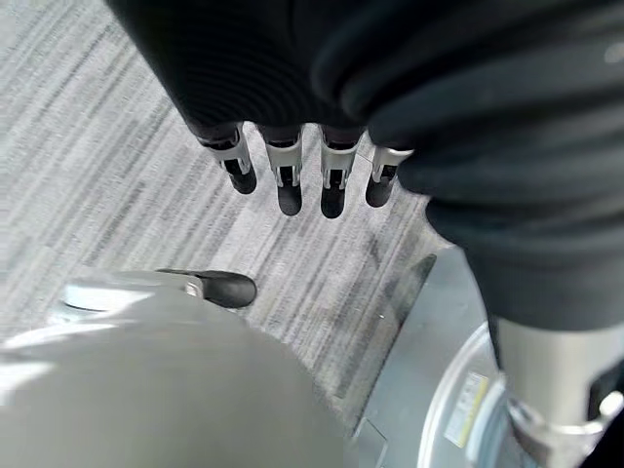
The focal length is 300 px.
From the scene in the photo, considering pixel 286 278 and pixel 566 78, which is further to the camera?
pixel 286 278

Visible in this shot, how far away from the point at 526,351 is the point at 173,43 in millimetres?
108

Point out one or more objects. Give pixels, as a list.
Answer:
- striped floor (126, 146)

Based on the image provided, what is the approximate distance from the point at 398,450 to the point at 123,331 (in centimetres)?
43.5

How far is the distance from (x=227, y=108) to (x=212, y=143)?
4.1 centimetres

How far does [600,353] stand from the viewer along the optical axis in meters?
0.070

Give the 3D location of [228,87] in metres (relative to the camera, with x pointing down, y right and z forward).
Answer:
(-0.041, -0.023, 0.077)

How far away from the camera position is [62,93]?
51.9 centimetres

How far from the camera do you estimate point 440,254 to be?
24.60 inches

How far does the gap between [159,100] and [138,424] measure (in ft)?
1.929

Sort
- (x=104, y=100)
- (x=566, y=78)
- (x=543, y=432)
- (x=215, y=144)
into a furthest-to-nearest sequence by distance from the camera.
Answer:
(x=104, y=100), (x=215, y=144), (x=543, y=432), (x=566, y=78)

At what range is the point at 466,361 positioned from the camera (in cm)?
42.4

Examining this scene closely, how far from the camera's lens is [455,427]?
1.277 ft

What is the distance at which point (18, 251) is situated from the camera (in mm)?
490

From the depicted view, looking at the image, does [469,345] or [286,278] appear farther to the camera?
[286,278]

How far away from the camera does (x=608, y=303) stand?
62 mm

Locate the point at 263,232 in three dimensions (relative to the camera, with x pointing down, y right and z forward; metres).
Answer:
(-0.036, -0.103, 0.568)

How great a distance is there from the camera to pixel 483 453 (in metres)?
0.354
